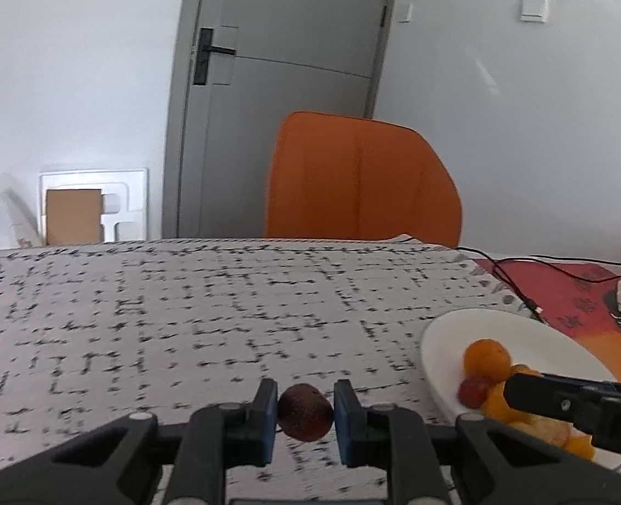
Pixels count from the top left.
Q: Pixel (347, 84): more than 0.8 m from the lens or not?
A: Yes.
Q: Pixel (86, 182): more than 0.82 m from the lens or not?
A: Yes.
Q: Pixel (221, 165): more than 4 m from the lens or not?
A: No.
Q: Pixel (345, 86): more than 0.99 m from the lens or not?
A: Yes.
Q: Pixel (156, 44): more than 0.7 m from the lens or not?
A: Yes.
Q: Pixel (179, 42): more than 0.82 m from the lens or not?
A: Yes.
